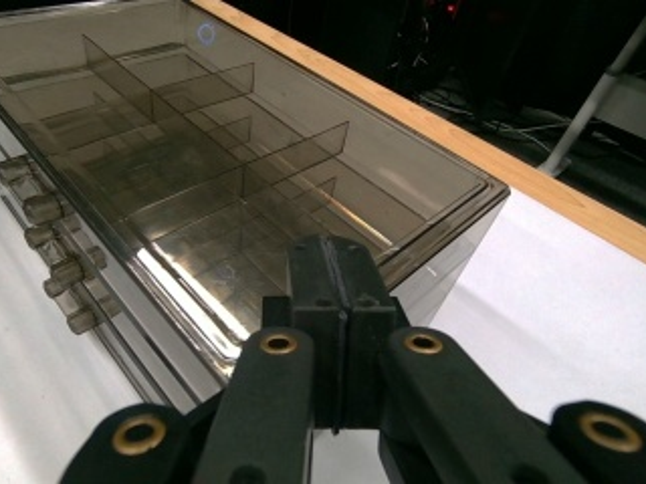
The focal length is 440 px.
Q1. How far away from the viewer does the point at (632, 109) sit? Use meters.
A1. 1.410 meters

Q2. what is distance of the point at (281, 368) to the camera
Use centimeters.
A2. 6.5 centimeters

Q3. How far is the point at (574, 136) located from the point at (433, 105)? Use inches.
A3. 22.4 inches

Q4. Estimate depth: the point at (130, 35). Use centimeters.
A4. 25.3 centimeters

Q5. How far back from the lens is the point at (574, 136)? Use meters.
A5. 1.518 meters

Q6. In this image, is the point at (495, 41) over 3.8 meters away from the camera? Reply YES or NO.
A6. NO

